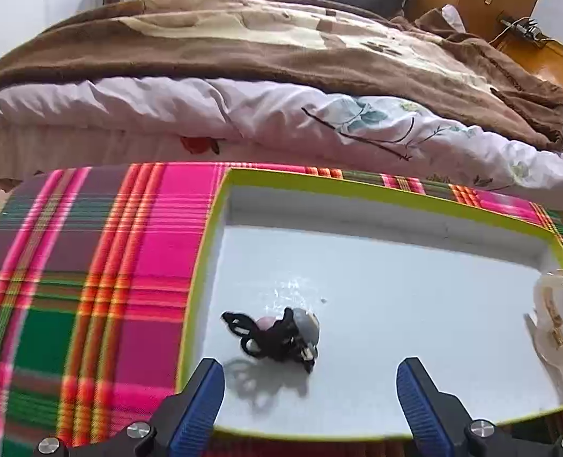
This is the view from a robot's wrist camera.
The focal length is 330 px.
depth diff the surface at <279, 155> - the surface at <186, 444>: 0.44 meters
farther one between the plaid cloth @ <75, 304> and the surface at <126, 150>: The surface at <126, 150>
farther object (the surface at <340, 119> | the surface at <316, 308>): The surface at <340, 119>
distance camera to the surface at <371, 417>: 0.13 meters
